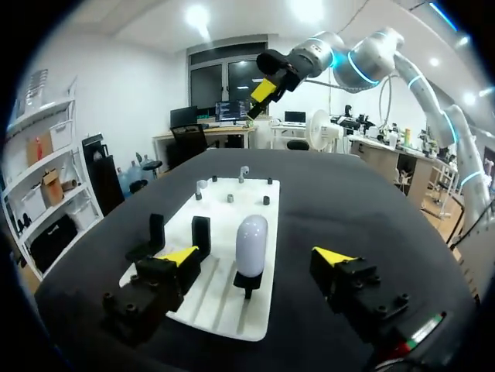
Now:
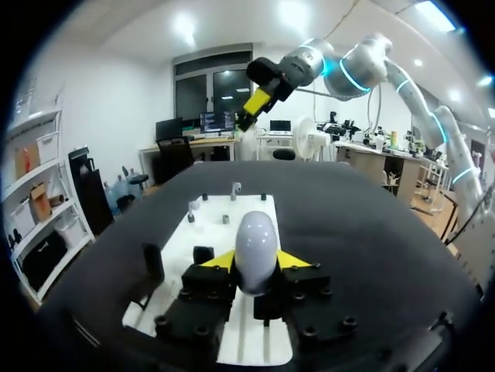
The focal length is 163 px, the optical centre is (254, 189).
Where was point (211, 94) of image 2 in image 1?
[226, 84]
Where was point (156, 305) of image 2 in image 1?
hidden
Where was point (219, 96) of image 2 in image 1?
[234, 86]
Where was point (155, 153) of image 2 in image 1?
[170, 140]
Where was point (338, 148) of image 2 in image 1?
[351, 142]
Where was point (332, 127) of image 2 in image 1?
[347, 121]
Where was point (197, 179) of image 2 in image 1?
[207, 162]
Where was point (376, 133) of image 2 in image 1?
[390, 130]
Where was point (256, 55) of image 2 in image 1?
[271, 46]
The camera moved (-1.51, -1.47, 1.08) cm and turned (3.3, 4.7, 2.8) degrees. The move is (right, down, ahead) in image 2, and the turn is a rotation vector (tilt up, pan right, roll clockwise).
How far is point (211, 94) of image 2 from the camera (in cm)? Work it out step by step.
In image 1: (226, 84)
Lens distortion: too large to triangulate
Estimated depth ≈ 258.9 cm
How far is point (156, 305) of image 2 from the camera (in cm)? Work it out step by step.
In image 1: hidden, so can't triangulate
Estimated depth ≈ 10.8 cm
